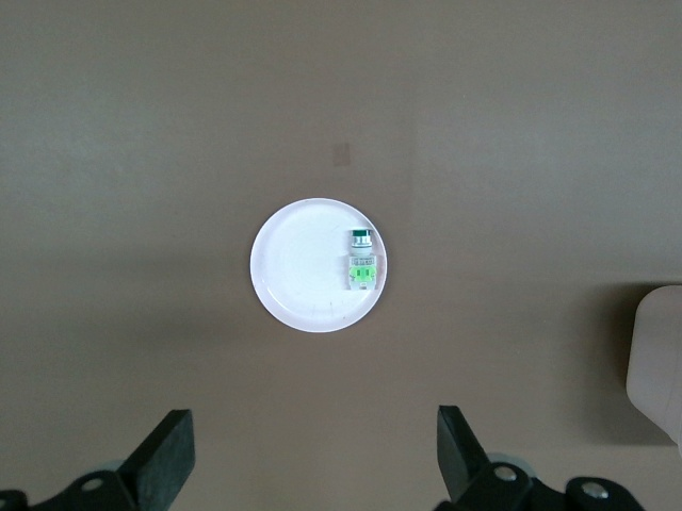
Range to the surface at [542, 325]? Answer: Approximately 60.2cm.
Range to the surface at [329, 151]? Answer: Approximately 55.2cm.
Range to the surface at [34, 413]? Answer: Approximately 59.4cm.
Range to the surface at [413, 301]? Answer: Approximately 58.9cm.
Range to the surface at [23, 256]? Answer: Approximately 55.9cm.
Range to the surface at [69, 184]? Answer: Approximately 54.7cm.
